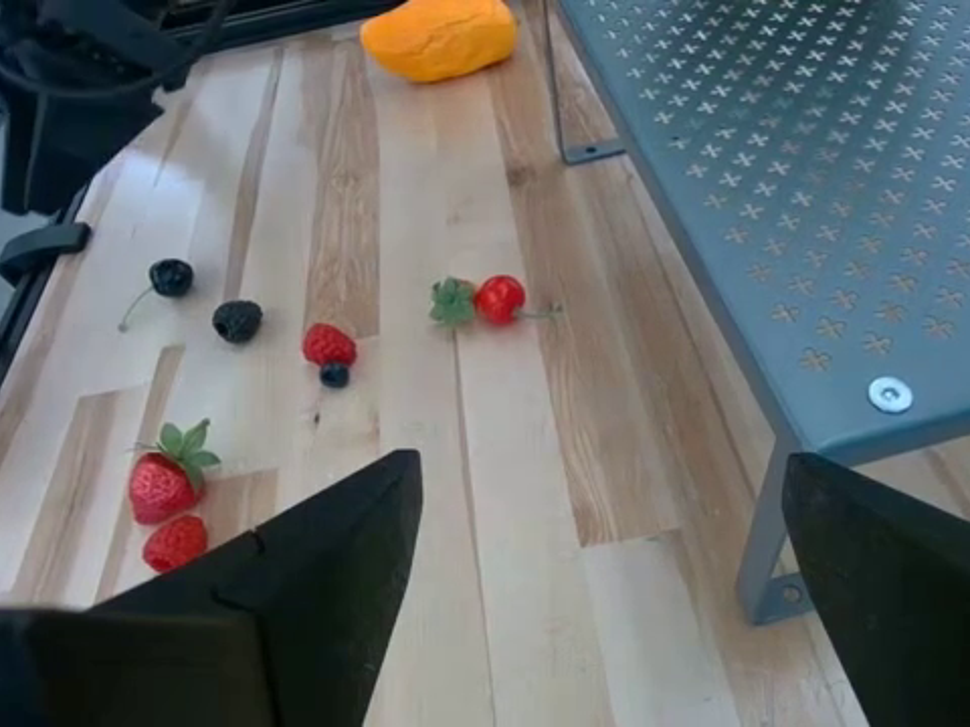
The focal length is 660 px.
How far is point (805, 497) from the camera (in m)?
0.100
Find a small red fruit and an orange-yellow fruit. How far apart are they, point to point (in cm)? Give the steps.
Small red fruit: at (498, 299), depth ~ 34.6 cm
Orange-yellow fruit: at (435, 39), depth ~ 48.3 cm
Gap across the image ~ 21.3 cm
Depth gap = 48.3 - 34.6 = 13.7 cm
Straight-line distance = sqrt(gap across the image**2 + depth gap**2) = sqrt(21.3**2 + 13.7**2) = 25.3 cm
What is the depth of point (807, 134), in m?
0.205
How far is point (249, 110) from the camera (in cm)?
54.0
